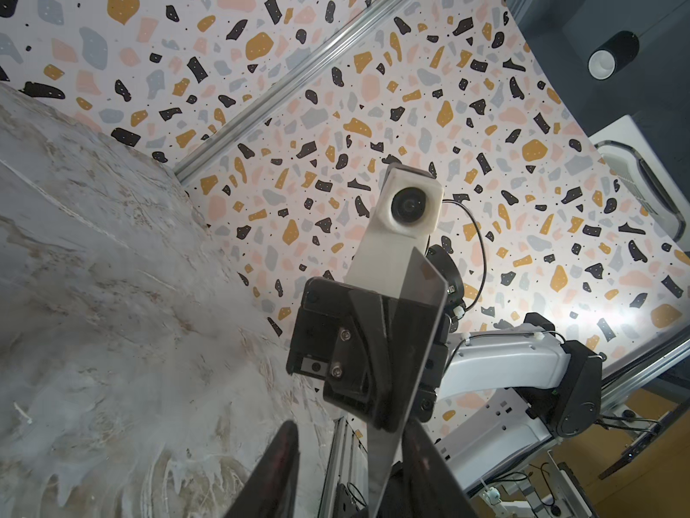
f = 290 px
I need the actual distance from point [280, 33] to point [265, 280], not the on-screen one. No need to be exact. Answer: 519 millimetres
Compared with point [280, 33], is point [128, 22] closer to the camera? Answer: yes
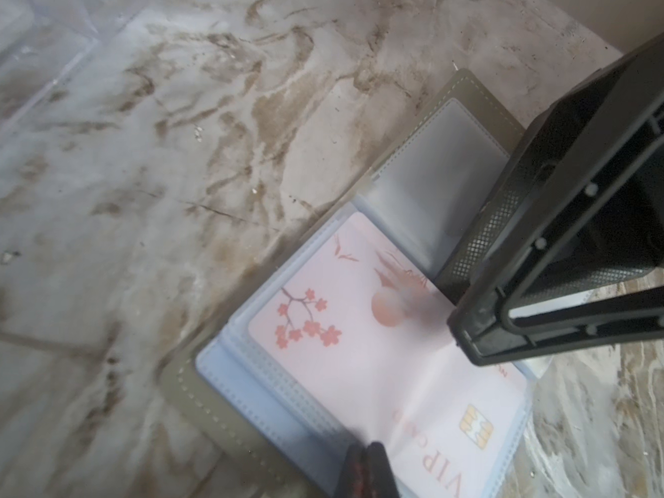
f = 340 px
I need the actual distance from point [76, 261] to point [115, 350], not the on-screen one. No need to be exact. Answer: 26 millimetres
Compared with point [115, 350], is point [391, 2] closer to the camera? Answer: no
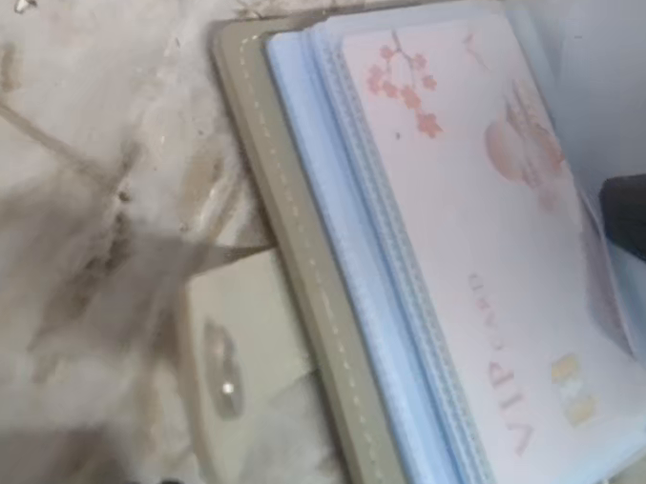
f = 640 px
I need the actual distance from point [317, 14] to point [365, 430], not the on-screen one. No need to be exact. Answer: 80 millimetres
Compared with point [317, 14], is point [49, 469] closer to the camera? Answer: yes
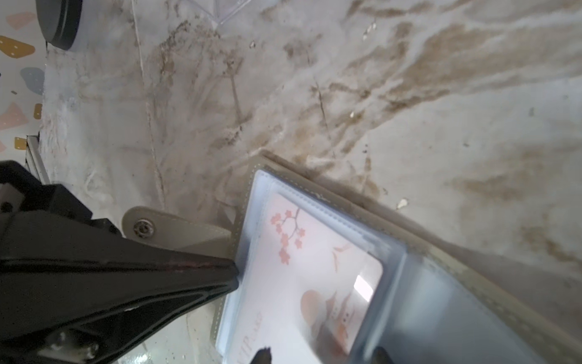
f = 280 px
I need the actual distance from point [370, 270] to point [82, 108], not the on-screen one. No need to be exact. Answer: 356 millimetres
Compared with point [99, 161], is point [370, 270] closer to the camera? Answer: yes
